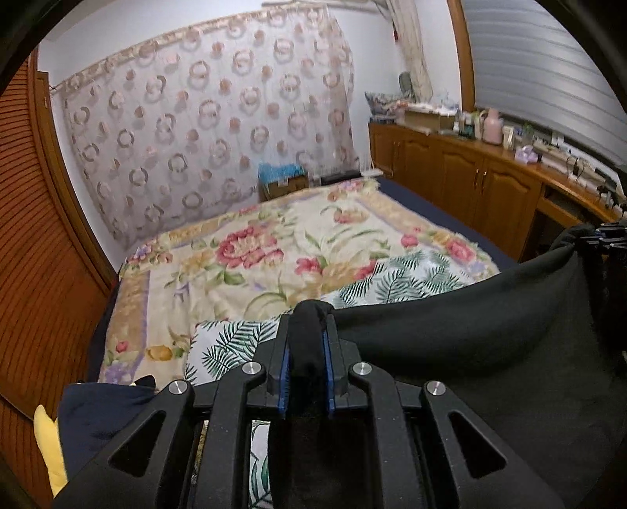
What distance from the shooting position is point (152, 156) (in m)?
1.336

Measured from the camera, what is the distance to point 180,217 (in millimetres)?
1653

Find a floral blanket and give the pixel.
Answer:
(274, 243)

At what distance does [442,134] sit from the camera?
49.69 inches

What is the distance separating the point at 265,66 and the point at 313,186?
1.019 m

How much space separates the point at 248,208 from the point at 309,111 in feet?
3.380

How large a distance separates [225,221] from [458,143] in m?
1.420

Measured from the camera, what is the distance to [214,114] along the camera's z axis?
4.512ft

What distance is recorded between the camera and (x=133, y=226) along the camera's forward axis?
151.3 cm

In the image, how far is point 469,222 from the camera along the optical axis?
1.278 metres

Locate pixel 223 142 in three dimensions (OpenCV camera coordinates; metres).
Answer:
(-0.590, -0.883, 1.516)

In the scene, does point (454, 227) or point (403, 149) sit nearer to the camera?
point (454, 227)

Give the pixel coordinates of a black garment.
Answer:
[470, 325]

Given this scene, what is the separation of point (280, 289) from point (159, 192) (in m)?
1.406

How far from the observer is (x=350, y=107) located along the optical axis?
5.597 feet

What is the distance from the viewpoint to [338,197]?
1.160 m

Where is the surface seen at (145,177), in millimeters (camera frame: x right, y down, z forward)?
(-1156, -636, 1384)

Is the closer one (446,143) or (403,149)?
(446,143)

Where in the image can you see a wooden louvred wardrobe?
[43, 255]

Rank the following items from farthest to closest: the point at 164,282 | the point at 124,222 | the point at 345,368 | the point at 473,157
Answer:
1. the point at 124,222
2. the point at 473,157
3. the point at 164,282
4. the point at 345,368
